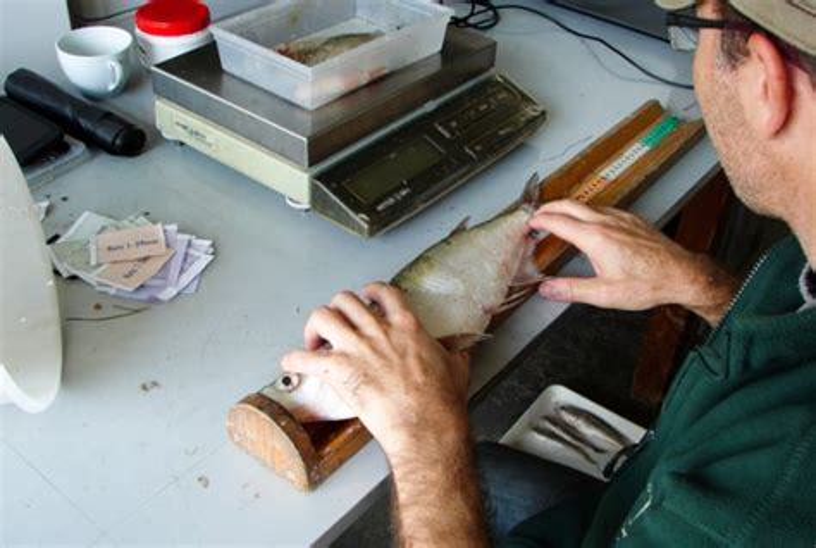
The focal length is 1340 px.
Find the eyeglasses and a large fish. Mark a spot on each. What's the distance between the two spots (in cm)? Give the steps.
Eyeglasses: pixel (689, 30), depth ≈ 114.7 cm
Large fish: pixel (445, 297), depth ≈ 127.5 cm
Offset in the image plane ≈ 31.0 cm
Depth offset = 127.5 - 114.7 = 12.8 cm
Total distance = sqrt(offset in the image plane^2 + depth offset^2) = sqrt(31.0^2 + 12.8^2) = 33.5 cm
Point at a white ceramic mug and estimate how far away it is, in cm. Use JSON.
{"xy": [97, 59], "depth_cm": 152.1}
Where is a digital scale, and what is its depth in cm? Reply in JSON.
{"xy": [353, 131], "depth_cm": 141.3}
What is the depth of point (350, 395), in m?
1.164
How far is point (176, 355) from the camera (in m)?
1.250
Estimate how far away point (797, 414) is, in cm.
101.4
